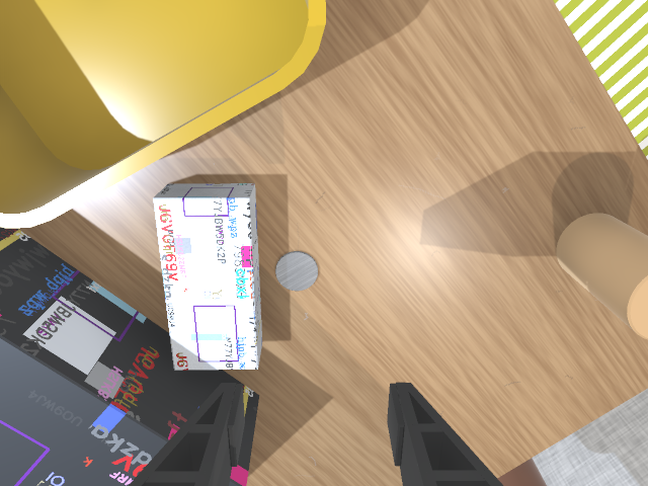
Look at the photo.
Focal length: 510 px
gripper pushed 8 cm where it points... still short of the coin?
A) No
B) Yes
B) Yes
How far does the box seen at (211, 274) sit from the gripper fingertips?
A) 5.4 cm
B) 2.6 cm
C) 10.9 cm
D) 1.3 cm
C) 10.9 cm
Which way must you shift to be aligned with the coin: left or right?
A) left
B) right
A) left
